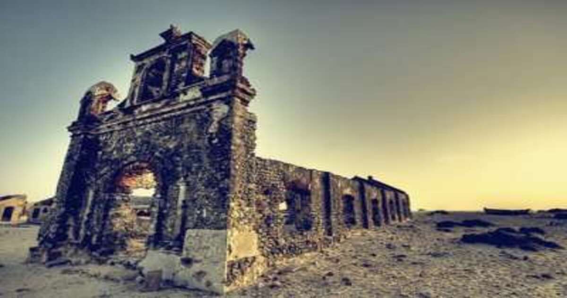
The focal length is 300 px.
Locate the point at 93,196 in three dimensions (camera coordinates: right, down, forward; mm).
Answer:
(-5872, 1455, 9188)

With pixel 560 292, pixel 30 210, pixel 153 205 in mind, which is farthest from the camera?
pixel 30 210

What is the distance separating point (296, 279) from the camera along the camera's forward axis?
6.70 meters

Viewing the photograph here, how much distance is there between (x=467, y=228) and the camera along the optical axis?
1518 cm

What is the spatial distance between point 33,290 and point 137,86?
6141 mm

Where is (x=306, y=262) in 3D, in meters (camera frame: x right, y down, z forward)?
(0.65, 3.21, 8.38)

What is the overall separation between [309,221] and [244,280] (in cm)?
409

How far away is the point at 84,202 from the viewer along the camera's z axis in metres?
9.40

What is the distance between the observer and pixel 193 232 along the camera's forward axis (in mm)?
6410

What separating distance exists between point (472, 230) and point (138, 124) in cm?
1533

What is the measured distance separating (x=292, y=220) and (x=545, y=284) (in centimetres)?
639

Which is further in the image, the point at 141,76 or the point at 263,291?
the point at 141,76

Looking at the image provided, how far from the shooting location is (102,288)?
6070mm

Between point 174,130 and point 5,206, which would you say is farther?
point 5,206

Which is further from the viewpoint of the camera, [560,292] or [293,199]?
[293,199]

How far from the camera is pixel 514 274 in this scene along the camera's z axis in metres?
6.78

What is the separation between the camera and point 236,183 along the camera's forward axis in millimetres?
6477

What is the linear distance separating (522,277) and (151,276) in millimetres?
8032

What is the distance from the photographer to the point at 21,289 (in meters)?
5.88

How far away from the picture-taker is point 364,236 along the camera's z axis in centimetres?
1287

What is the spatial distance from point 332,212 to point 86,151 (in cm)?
877

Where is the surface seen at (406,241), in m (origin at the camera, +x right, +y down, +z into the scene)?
(4.75, 3.60, 11.50)

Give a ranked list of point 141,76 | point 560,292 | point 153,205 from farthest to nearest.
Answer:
point 141,76 > point 153,205 > point 560,292
